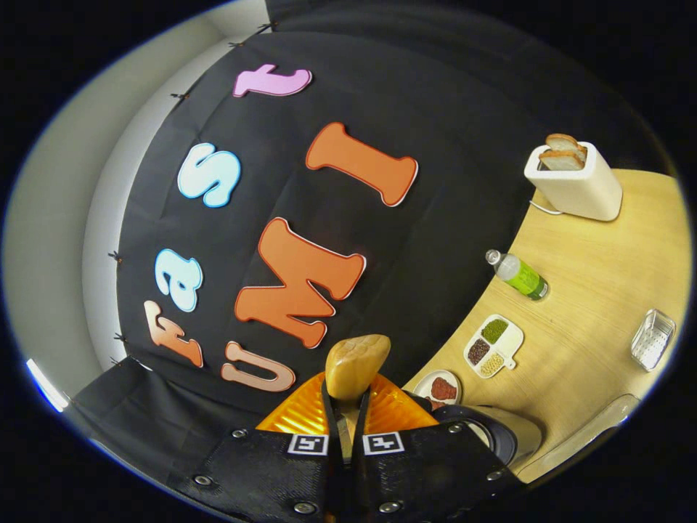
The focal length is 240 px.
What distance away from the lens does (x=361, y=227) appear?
0.605m

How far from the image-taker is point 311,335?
67.6 cm

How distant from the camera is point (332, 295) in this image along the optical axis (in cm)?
64.4

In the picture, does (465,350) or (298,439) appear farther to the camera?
(465,350)

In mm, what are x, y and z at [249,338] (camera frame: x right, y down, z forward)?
(-329, 288, 682)

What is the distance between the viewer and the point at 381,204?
0.591 m

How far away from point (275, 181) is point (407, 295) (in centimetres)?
51.8

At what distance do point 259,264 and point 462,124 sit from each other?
2.540 ft

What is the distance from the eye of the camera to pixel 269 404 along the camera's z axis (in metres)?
0.816

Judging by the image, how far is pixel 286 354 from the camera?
0.699 meters

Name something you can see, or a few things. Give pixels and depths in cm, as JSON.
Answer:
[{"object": "wooden spoon", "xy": [355, 363], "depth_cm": 10.2}]

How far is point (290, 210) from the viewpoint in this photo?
1.939 feet

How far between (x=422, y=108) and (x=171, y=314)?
117.2 centimetres

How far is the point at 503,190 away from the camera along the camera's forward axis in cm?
57.3

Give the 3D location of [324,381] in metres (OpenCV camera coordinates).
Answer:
(-0.013, 0.077, 0.115)

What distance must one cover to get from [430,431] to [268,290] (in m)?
0.636

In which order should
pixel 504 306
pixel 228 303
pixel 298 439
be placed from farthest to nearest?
pixel 228 303 > pixel 504 306 > pixel 298 439

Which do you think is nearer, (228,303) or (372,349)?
(372,349)
